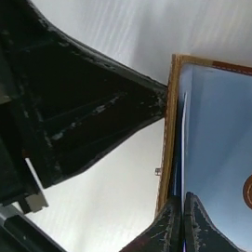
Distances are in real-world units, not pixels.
dist point (5, 160) to point (17, 195)?
They're about 1.5 centimeters apart.

How far apart, point to point, are point (107, 8) and the card holder @ (245, 152)?
Looks like 13.0 centimeters.

Estimate the true distance between point (176, 44) and point (63, 143).
roughly 9.0 centimeters

When you look at this picture and think about how far things are from the camera, which would you say is nearer, the card holder @ (245, 152) or point (17, 195)?
Point (17, 195) is closer.

What is the depth value of point (130, 33)?
23.4 centimeters from the camera.

